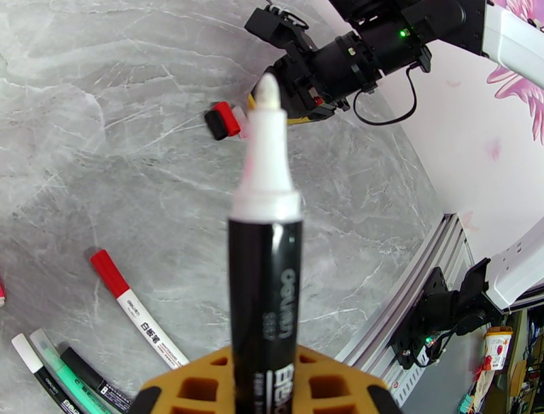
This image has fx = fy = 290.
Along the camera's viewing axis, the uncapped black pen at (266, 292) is 5 cm out.
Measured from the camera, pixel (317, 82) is 24 cm away.
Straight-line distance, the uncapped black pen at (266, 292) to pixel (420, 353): 44 cm.
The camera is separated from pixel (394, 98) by 54 cm.
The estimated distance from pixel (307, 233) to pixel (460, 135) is 46 cm.
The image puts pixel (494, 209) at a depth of 50 cm.
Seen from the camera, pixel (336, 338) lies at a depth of 30 cm.
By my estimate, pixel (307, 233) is 32 cm from the camera.
